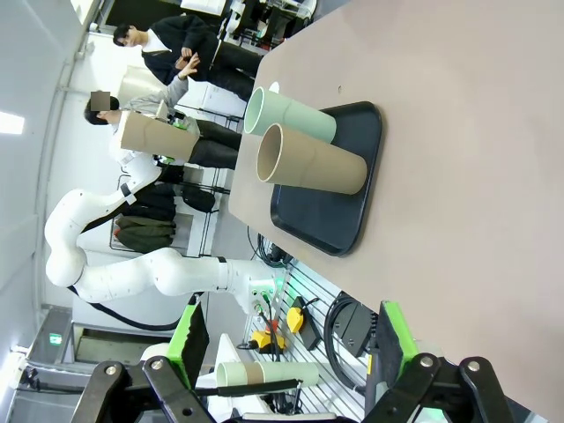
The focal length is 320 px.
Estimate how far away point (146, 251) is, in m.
4.048
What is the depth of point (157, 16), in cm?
343.7
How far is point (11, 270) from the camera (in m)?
2.605
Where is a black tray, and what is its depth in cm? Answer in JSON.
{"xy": [322, 218], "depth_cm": 59.1}
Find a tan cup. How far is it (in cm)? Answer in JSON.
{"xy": [293, 159], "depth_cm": 42.2}
